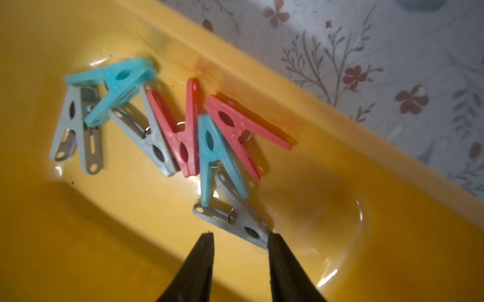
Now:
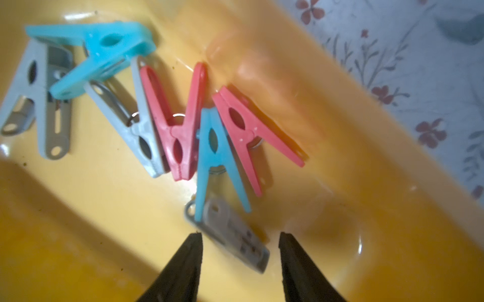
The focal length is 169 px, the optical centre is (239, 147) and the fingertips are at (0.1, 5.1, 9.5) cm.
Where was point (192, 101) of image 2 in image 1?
[189, 109]
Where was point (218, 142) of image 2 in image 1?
[214, 141]
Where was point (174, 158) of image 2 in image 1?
[181, 158]
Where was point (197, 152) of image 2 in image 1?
[198, 151]
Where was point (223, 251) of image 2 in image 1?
[237, 237]
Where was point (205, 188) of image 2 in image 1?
[209, 181]
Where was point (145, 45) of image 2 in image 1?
[148, 73]
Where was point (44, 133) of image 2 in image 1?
[83, 154]
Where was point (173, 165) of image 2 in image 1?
[182, 164]
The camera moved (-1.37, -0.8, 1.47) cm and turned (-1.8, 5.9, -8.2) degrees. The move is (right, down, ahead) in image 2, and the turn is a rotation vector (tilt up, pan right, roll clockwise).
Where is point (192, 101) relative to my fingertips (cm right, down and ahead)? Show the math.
Same point in image 1: (189, 109)
Lens distortion: small
Without the rotation = (189, 109) rotated by (1.8, -5.9, 8.2) degrees = (176, 94)
Shift in x = 176 - 192 = -16 px
Pixels from centre = 176 - 239 = -63 px
Depth = (focal length × move right - pixels from centre × move ahead) / shift = (169 × (-1.37) - (-63) × 1.47) / (-16) = (-231.53 - (-92.61)) / (-16) = -138.92 / (-16) = 8.7 cm
Right of the camera ≈ -2.4 cm
Down from the camera ≈ -2.2 cm
From the fingertips = (right, down, depth) - fingertips = (-2.4, -2.2, 8.7) - (0.1, 5.1, 9.5) = (-2.5, -7.3, -0.8) cm
Between the fingers? no
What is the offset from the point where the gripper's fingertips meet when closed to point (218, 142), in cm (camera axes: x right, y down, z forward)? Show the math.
Same point in image 1: (214, 141)
Lens distortion: small
Without the rotation = (214, 141) rotated by (1.8, -5.9, 8.2) degrees = (197, 131)
Shift in x = 197 - 218 = -21 px
Pixels from centre = 197 - 239 = -42 px
Depth = (focal length × move right - pixels from centre × move ahead) / shift = (169 × (-1.37) - (-42) × 1.47) / (-21) = (-231.53 - (-61.74)) / (-21) = -169.79 / (-21) = 8.1 cm
Right of the camera = (x - centre x) × depth / focal length = (218 - 239) × 8.1 / 169 = -1.0 cm
Down from the camera = (y - centre y) × depth / focal length = (142 - 147) × 8.1 / 169 = -0.2 cm
From the fingertips = (right, down, depth) - fingertips = (-1.0, -0.2, 8.1) - (0.1, 5.1, 9.5) = (-1.1, -5.3, -1.4) cm
Between the fingers? no
